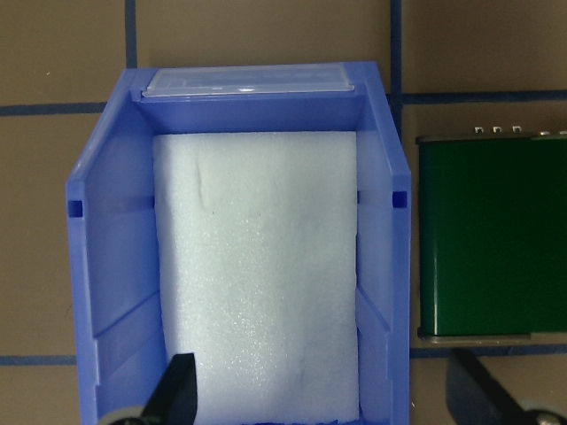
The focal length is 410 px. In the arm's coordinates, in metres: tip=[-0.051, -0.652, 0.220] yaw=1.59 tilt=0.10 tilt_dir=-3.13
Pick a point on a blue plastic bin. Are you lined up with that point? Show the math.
Blue plastic bin: at (111, 219)
Spot straight below the gripper: (302, 277)
Offset right in the picture ≈ -0.130 m
Offset up in the picture ≈ 0.054 m
Picture right, in the arm's axes = (cos(yaw), sin(yaw)) = (cos(1.59), sin(1.59)) = (-0.019, 1.000)
Picture up, in the arm's axes = (-sin(yaw), cos(yaw)) = (-1.000, -0.019)
Move = offset right × picture right + offset up × picture up = -0.130 × (-0.019, 1.000) + 0.054 × (-1.000, -0.019) = (-0.052, -0.131) m
Target = tip + move = (-0.051, -0.652) + (-0.052, -0.131) = (-0.103, -0.783) m
Distance to move = √((-0.052)² + (-0.131)²) = 0.141 m
Lined up (within 0.02 m)? 0.141 ≥ 0.02, so no
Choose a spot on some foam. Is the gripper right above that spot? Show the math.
Foam: at (257, 207)
Spot straight below the gripper: (302, 277)
Offset right in the picture ≈ -0.038 m
Offset up in the picture ≈ 0.060 m
Picture right, in the arm's axes = (cos(yaw), sin(yaw)) = (cos(1.59), sin(1.59)) = (-0.019, 1.000)
Picture up, in the arm's axes = (-sin(yaw), cos(yaw)) = (-1.000, -0.019)
Move = offset right × picture right + offset up × picture up = -0.038 × (-0.019, 1.000) + 0.060 × (-1.000, -0.019) = (-0.059, -0.039) m
Target = tip + move = (-0.051, -0.652) + (-0.059, -0.039) = (-0.110, -0.691) m
Distance to move = √((-0.059)² + (-0.039)²) = 0.071 m
Lined up (within 0.02 m)? 0.071 ≥ 0.02, so no
